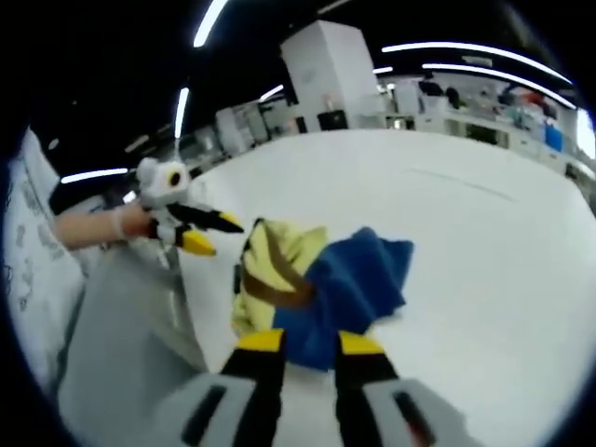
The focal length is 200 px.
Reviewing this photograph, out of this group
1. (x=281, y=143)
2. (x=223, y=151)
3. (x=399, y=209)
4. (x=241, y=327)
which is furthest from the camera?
(x=223, y=151)

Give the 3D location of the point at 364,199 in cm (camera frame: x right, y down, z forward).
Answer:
(11.5, -8.1, 37.1)

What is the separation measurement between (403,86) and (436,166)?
7.070ft

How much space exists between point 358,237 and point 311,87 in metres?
3.221

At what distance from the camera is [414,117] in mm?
1705

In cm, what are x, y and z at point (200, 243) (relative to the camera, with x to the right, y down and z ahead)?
(-12.2, 0.3, 20.3)

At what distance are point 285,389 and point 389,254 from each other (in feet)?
0.630

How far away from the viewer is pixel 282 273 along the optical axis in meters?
0.201

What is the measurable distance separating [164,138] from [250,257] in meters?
6.159

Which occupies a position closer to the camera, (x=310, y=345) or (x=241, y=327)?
(x=310, y=345)

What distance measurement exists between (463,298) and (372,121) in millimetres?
3178

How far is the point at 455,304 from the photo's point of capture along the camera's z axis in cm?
15.6

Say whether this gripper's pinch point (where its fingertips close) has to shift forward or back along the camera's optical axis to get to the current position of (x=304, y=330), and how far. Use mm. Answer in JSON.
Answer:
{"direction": "forward", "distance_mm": 24}

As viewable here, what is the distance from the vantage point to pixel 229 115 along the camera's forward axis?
462.3cm

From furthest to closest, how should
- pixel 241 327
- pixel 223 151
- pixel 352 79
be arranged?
pixel 223 151
pixel 352 79
pixel 241 327

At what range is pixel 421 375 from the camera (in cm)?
11.7

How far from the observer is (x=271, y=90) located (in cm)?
433.8

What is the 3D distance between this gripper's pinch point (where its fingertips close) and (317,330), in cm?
3.1

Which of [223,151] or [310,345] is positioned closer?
[310,345]

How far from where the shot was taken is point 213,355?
0.605 feet

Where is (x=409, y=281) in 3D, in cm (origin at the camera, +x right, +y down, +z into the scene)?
(11.9, 4.8, 20.1)

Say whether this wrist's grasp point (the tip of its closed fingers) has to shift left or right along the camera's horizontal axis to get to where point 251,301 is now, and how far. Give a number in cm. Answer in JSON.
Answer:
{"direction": "left", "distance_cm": 6.3}

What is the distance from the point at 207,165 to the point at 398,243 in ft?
16.885

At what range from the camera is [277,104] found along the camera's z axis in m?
4.652

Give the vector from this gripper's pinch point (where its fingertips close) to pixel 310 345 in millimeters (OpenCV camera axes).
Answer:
(-8, 29, 12)

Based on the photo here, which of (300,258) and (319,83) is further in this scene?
(319,83)

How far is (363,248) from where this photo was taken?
21.7 cm
